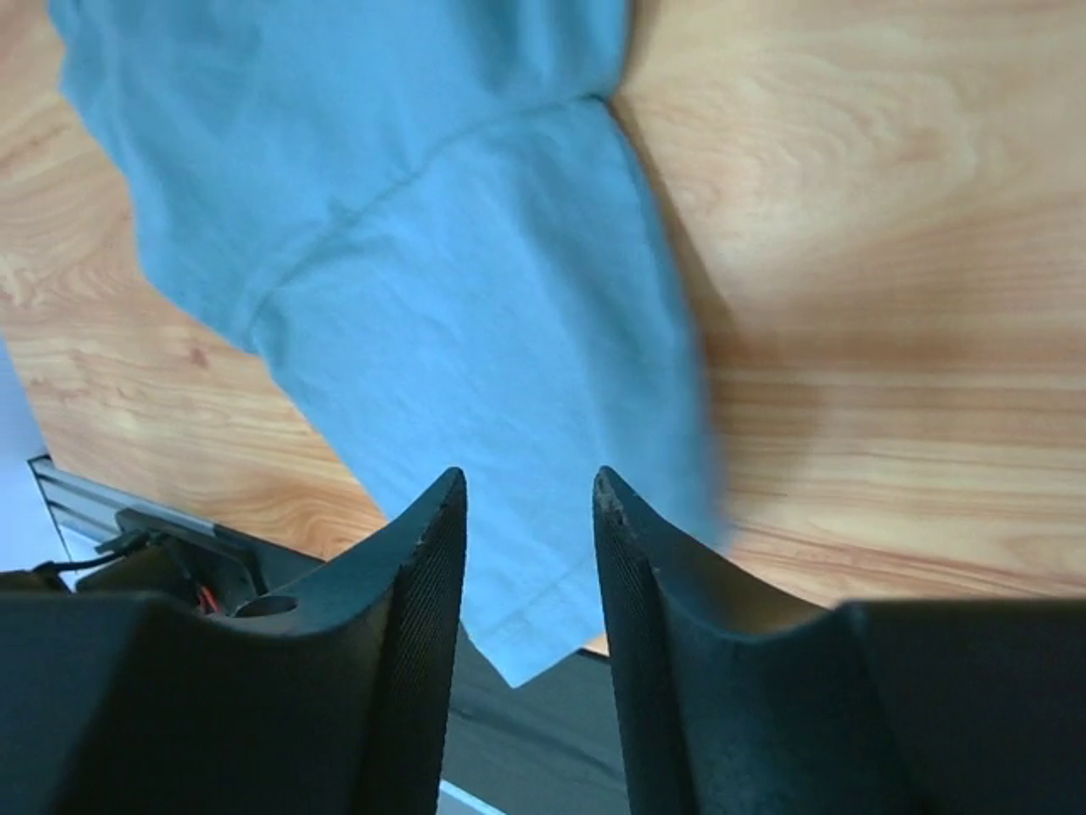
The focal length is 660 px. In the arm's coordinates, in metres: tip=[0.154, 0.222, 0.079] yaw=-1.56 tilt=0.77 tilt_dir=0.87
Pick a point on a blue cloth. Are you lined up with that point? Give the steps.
Blue cloth: pixel (394, 194)
Where the gripper would land if lowered straight down: (657, 407)
Offset right in the picture ≈ -0.109 m
Offset up in the picture ≈ 0.056 m
Picture right, in the arm's axes = (cos(yaw), sin(yaw)) = (cos(-1.56), sin(-1.56)) = (0.011, -1.000)
Picture up, in the arm's axes = (-sin(yaw), cos(yaw)) = (1.000, 0.011)
Move = offset right × picture right + offset up × picture up = -0.109 × (0.011, -1.000) + 0.056 × (1.000, 0.011) = (0.055, 0.110) m
Goal = tip + move = (0.154, 0.222) + (0.055, 0.110) = (0.209, 0.332) m
Distance to move = √(0.055² + 0.110²) = 0.123 m
Lined up (within 0.02 m)? 0.123 ≥ 0.02, so no
